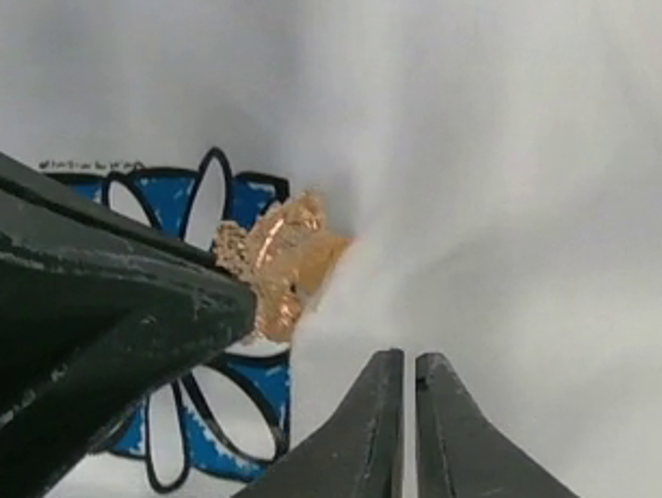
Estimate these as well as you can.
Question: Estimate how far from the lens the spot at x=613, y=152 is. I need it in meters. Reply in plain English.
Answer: Somewhere near 0.184 metres.

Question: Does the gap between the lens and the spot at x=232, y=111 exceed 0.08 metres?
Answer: yep

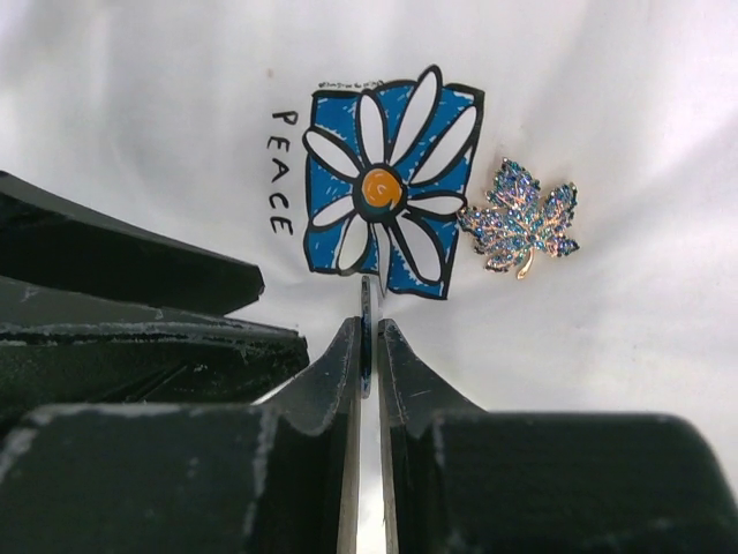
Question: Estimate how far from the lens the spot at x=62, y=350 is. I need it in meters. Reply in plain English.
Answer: Somewhere near 0.085 metres.

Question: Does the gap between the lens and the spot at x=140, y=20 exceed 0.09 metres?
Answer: yep

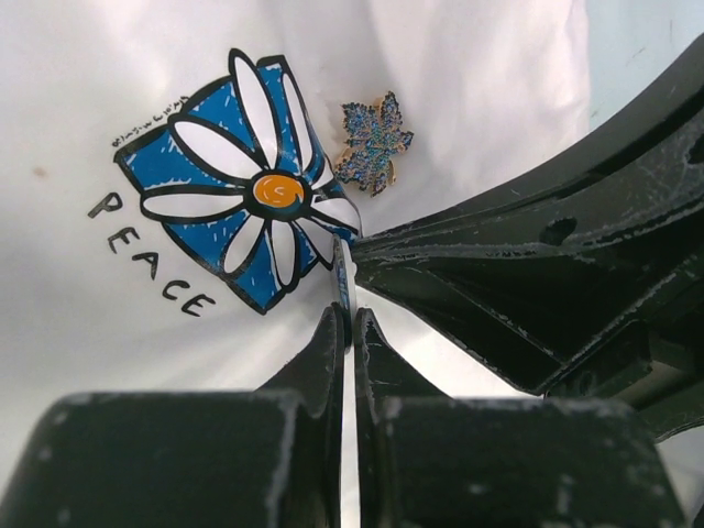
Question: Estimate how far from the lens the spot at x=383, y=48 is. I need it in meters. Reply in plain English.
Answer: Somewhere near 0.163 metres.

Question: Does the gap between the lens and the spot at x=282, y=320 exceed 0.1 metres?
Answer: yep

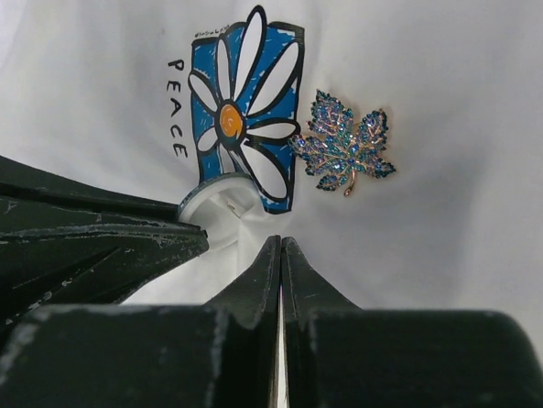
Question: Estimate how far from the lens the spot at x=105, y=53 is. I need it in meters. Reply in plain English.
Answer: Somewhere near 0.204 metres.

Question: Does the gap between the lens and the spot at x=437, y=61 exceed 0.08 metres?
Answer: yep

